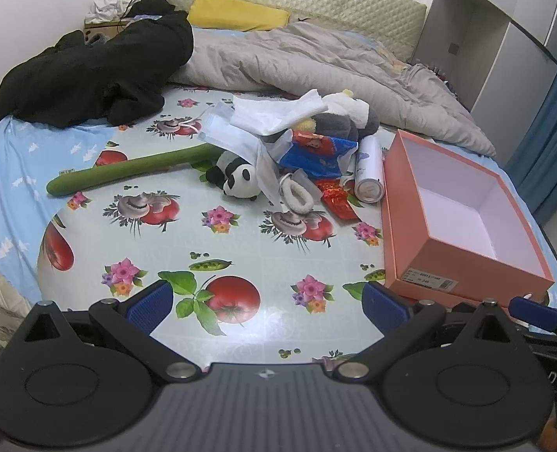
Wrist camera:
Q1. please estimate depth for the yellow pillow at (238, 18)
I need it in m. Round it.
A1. roughly 1.42 m

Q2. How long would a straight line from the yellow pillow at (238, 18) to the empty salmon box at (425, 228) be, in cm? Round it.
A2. roughly 171 cm

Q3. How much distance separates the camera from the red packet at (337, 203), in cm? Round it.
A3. roughly 52 cm

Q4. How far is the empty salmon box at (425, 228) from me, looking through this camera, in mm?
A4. roughly 342 mm

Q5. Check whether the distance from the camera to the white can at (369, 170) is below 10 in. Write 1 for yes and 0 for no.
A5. 0

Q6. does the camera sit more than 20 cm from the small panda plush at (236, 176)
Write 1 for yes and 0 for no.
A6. 1

